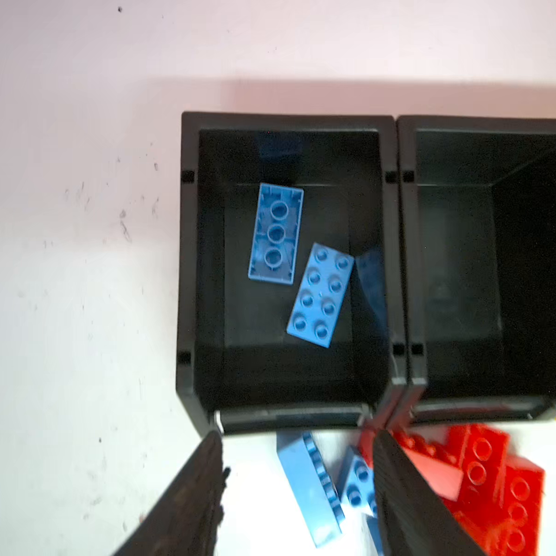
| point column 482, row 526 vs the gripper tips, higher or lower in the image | lower |
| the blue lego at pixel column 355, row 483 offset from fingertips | 41 mm to the right; 132 mm down; 69 mm forward |
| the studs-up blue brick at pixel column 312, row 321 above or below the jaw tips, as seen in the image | above |
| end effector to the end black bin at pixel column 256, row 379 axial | 113 mm |
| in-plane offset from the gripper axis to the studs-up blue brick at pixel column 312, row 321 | 11 mm to the right; 41 mm down |
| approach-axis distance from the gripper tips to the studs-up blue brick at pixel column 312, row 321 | 122 mm |
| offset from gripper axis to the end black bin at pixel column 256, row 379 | 30 mm to the left; 84 mm down |
